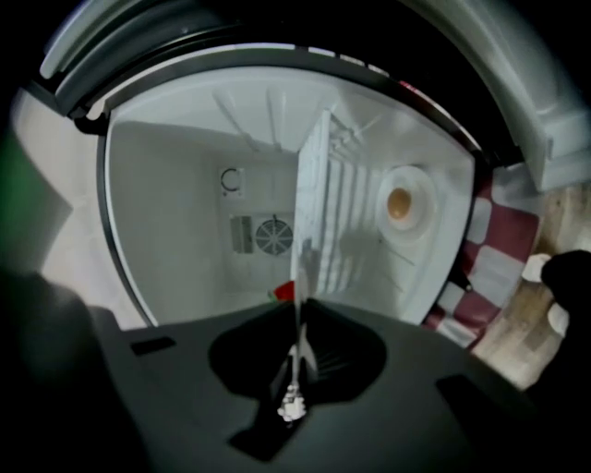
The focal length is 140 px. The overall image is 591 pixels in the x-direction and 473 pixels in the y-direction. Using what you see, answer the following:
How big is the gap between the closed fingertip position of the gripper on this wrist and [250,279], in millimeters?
263

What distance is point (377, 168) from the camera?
0.271 m

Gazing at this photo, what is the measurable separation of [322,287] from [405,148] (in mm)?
359

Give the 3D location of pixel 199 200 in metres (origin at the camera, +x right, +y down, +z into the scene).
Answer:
(-0.172, -0.057, 0.212)

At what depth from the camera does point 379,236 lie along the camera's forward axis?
30.7 cm

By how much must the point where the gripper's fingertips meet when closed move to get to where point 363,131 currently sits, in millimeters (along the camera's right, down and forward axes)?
(77, -162, 15)

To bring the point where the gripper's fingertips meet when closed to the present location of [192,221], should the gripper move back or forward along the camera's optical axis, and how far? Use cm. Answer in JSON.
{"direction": "forward", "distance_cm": 9.0}

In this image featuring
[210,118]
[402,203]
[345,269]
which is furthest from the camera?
[345,269]

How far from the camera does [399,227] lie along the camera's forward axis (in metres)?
0.235

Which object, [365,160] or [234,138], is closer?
[234,138]

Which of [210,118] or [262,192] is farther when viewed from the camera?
[262,192]

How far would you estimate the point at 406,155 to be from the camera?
0.527ft

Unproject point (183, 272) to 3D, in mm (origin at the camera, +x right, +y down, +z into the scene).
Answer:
(-174, 60, 173)

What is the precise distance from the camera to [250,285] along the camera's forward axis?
34.2cm

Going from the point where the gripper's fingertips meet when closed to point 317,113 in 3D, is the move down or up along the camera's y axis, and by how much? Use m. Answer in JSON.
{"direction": "up", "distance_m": 0.158}

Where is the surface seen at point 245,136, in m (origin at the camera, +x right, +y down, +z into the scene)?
(-0.068, -0.126, 0.152)

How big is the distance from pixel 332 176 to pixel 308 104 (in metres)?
0.205

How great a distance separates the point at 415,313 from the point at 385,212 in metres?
0.206

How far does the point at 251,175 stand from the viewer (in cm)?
26.1

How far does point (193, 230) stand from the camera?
20.0cm

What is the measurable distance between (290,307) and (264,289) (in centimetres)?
28.2

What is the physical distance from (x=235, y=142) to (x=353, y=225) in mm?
292

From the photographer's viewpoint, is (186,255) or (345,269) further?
(345,269)

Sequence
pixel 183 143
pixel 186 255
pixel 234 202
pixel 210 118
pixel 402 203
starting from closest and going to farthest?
pixel 210 118 < pixel 183 143 < pixel 186 255 < pixel 402 203 < pixel 234 202

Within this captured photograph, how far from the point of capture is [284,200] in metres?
0.284

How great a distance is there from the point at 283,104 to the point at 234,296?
0.393 meters

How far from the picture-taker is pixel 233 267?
31.9 cm
